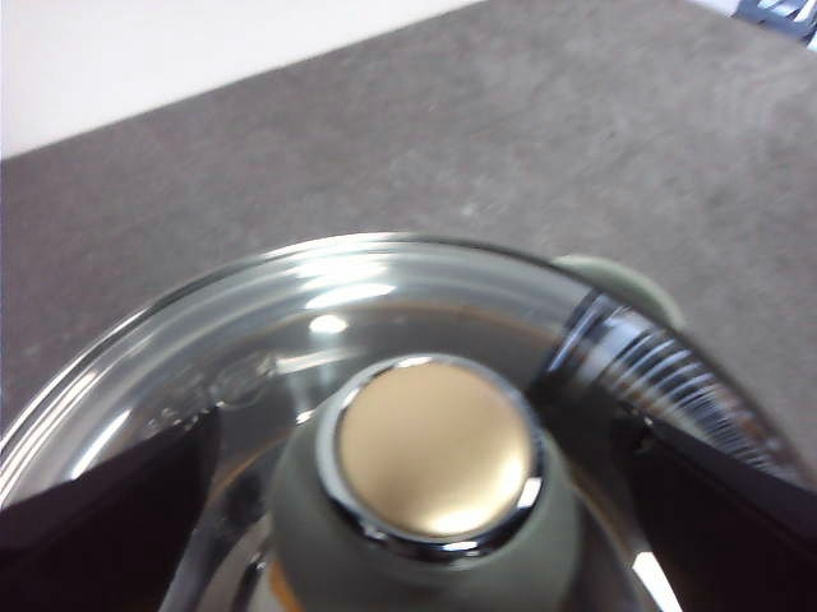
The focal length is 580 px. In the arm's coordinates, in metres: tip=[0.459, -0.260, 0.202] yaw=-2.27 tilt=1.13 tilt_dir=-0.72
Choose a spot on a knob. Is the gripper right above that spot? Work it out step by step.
Knob: at (432, 449)
Where the gripper would land: (417, 423)
Gap right in the picture ≈ 0.002 m
Gap up in the picture ≈ -0.012 m
Picture right, in the arm's axes = (cos(yaw), sin(yaw)) = (cos(-2.27), sin(-2.27)) = (-0.644, -0.765)
Picture up, in the arm's axes = (-sin(yaw), cos(yaw)) = (0.765, -0.644)
Move = gap right × picture right + gap up × picture up = 0.002 × (-0.644, -0.765) + (-0.012) × (0.765, -0.644) = (-0.010, 0.006) m
Target = tip + move = (0.459, -0.260) + (-0.010, 0.006) = (0.449, -0.254) m
Distance to move = √((-0.010)² + 0.006²) = 0.012 m
Lined up (within 0.02 m)? 0.012 < 0.02, so yes
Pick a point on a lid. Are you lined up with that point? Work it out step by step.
Lid: at (319, 300)
Where the gripper would land: (417, 423)
Gap right in the picture ≈ -0.037 m
Gap up in the picture ≈ 0.084 m
Picture right, in the arm's axes = (cos(yaw), sin(yaw)) = (cos(-2.27), sin(-2.27)) = (-0.644, -0.765)
Picture up, in the arm's axes = (-sin(yaw), cos(yaw)) = (0.765, -0.644)
Move = gap right × picture right + gap up × picture up = -0.037 × (-0.644, -0.765) + 0.084 × (0.765, -0.644) = (0.088, -0.026) m
Target = tip + move = (0.459, -0.260) + (0.088, -0.026) = (0.547, -0.286) m
Distance to move = √(0.088² + (-0.026)²) = 0.092 m
Lined up (within 0.02 m)? 0.092 ≥ 0.02, so no
